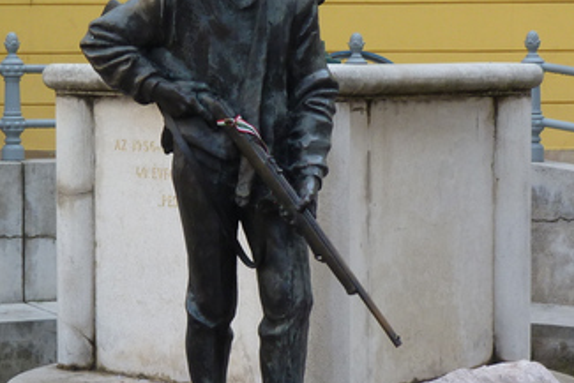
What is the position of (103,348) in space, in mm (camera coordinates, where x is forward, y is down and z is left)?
(7316, 739, 863)

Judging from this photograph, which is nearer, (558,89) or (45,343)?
(45,343)

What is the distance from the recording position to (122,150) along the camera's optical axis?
23.4ft

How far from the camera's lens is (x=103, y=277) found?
7272 millimetres

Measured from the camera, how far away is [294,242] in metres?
4.40

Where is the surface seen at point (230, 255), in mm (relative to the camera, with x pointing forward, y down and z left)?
(4445, 181, 161)

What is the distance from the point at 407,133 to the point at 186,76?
245 centimetres

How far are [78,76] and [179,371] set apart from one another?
4.63ft

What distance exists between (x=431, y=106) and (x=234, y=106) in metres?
2.55

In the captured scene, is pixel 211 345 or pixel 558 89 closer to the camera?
pixel 211 345

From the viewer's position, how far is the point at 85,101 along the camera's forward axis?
726cm

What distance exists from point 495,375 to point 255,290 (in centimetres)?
199

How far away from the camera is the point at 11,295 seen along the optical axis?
986 cm

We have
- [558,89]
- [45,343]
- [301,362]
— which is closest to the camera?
[301,362]

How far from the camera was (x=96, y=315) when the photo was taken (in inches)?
289

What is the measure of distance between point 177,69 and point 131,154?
2758 millimetres

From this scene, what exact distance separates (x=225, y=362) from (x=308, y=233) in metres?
0.55

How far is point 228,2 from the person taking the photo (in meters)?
4.36

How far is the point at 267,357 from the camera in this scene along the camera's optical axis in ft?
14.5

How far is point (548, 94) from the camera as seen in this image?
1309 cm

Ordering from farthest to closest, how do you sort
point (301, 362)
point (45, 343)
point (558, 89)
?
point (558, 89), point (45, 343), point (301, 362)

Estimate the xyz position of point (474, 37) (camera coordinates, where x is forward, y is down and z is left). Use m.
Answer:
(13.16, -1.28, -1.55)
